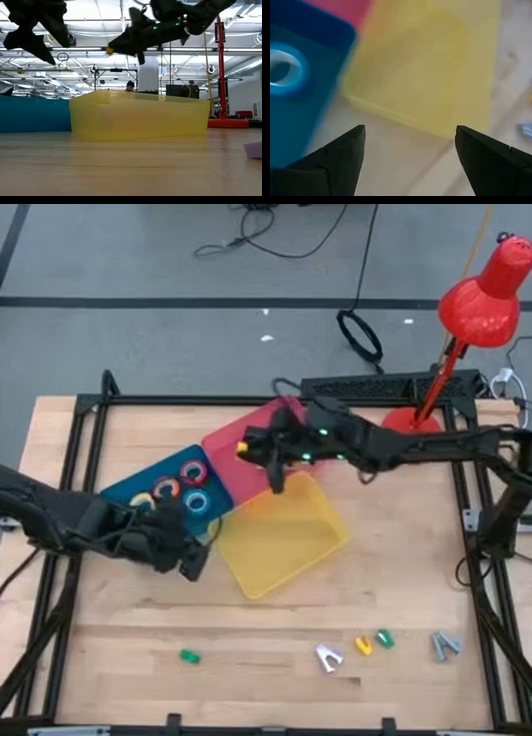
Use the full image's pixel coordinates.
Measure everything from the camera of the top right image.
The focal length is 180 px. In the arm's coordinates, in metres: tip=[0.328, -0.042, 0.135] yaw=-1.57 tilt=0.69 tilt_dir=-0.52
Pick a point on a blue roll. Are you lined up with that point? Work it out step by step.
Blue roll: pixel (275, 68)
Where the gripper would land if it went straight down: (360, 136)
Error right in the picture ≈ -0.110 m
Error up in the picture ≈ 0.083 m
Picture right, in the arm's axes = (cos(yaw), sin(yaw)) = (cos(-1.57), sin(-1.57)) = (0.001, -1.000)
Picture up, in the arm's axes = (-sin(yaw), cos(yaw)) = (1.000, 0.001)
Move = error right · picture right + error up · picture up = -0.110 · (0.001, -1.000) + 0.083 · (1.000, 0.001) = (0.083, 0.110) m
New position = tip + move = (0.328, -0.042) + (0.083, 0.110) = (0.411, 0.068) m
Length of the move = √(0.083² + 0.110²) = 0.138 m
Lined up (within 0.02 m)? 0.138 ≥ 0.02, so no
